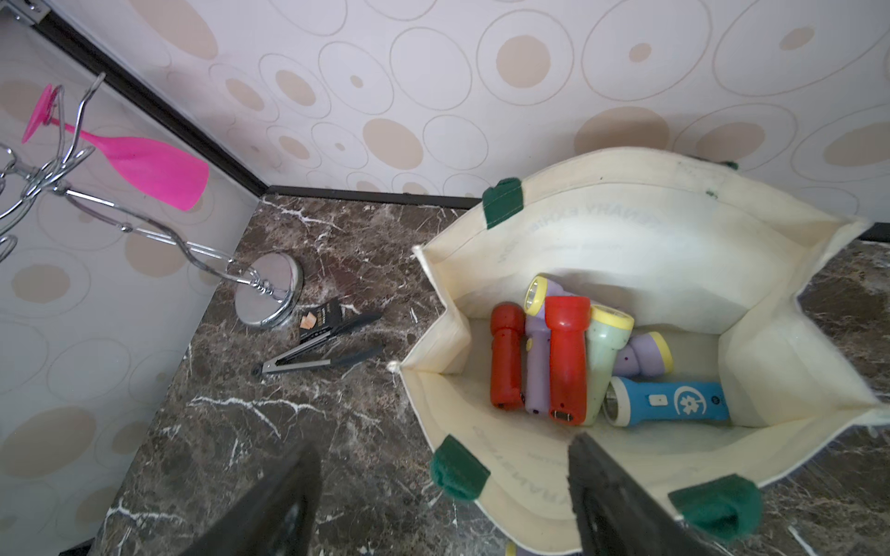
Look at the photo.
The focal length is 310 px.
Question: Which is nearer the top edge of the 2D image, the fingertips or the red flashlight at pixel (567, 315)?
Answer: The red flashlight at pixel (567, 315) is nearer the top of the 2D image than the fingertips.

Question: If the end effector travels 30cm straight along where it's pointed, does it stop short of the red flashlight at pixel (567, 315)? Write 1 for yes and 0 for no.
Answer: 0

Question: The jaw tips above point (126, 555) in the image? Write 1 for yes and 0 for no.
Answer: 1.

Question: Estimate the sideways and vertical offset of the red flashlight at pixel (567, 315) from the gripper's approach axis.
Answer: Go 12.3cm to the right and 8.6cm down.

